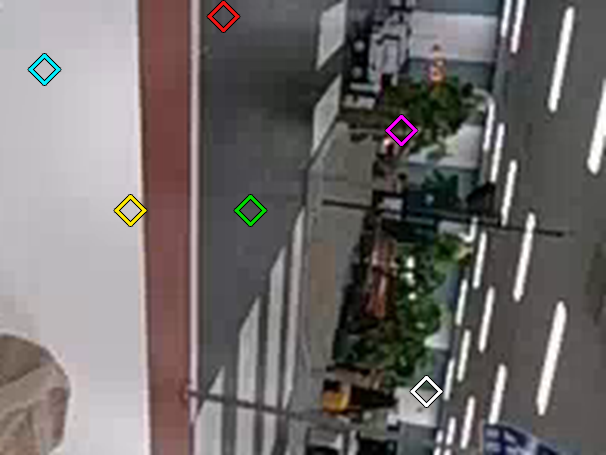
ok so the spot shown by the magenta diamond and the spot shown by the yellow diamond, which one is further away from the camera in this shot The spot shown by the magenta diamond
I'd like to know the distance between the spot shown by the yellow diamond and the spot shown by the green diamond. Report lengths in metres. Around 4.10 m
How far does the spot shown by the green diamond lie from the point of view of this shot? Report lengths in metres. Around 4.69 m
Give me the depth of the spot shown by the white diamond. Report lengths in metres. Around 13.78 m
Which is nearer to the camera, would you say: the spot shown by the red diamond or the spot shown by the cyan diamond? The spot shown by the cyan diamond
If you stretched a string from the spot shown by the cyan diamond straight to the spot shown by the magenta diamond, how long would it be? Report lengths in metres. Around 8.75 m
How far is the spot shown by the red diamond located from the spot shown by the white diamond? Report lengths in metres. Around 11.53 m
